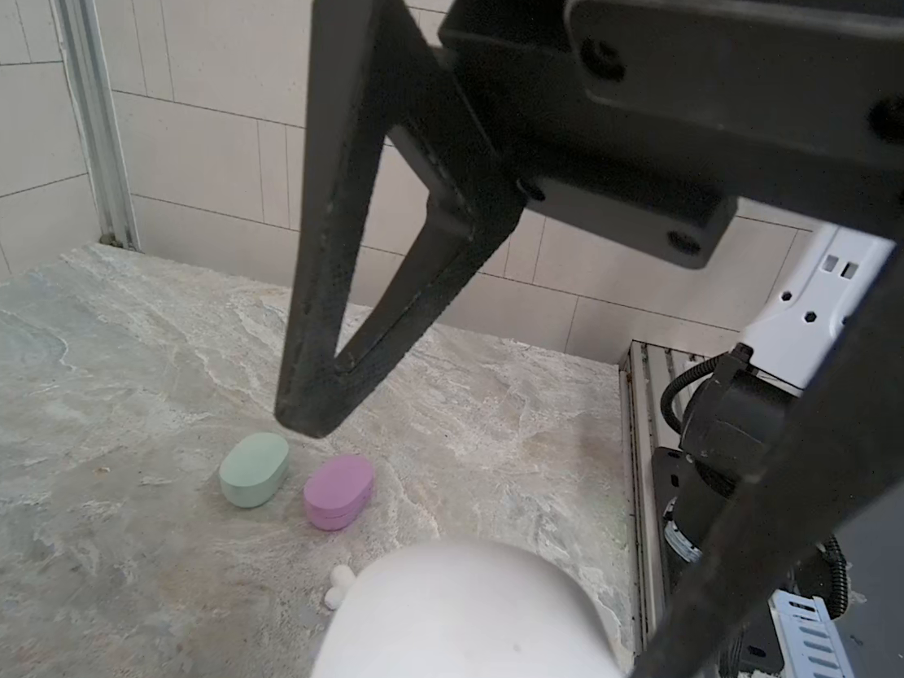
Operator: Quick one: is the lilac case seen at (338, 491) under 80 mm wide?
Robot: Yes
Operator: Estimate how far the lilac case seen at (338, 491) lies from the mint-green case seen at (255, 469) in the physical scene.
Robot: Somewhere around 67 mm.
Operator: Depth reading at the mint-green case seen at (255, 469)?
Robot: Somewhere near 408 mm.
